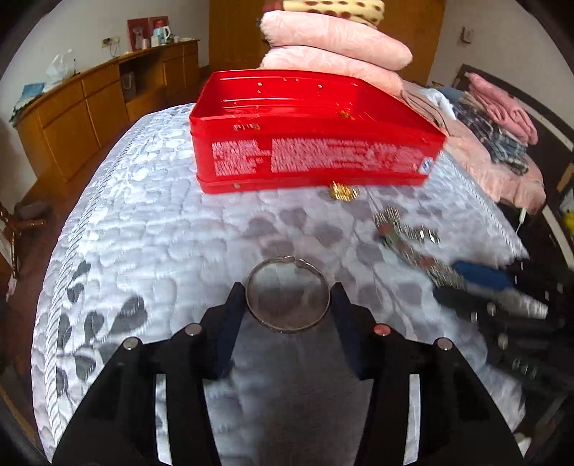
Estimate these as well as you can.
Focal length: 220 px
Depth estimate for the surface at (465, 329), please. Report lengths in cm.
Answer: 11.3 centimeters
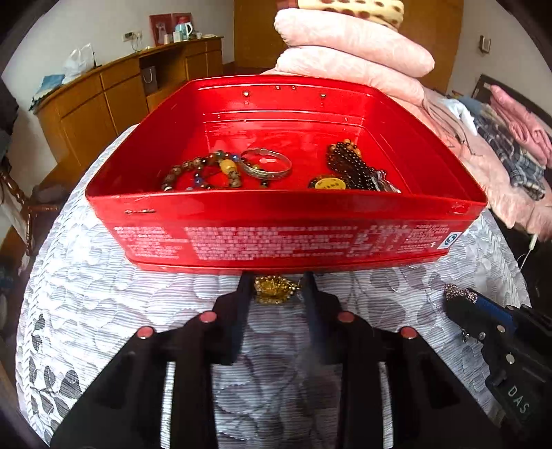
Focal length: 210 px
Depth estimate for the red tin at (276, 238), please. Report lengths in cm.
Answer: 9.6 centimeters
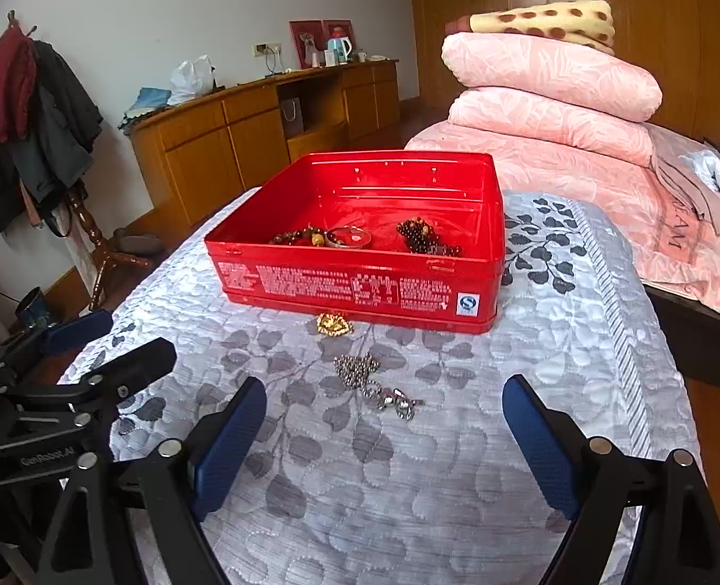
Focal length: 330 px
Depth estimate for the quilt at (438, 513), please. Report lengths in cm.
Answer: 14.1 centimeters
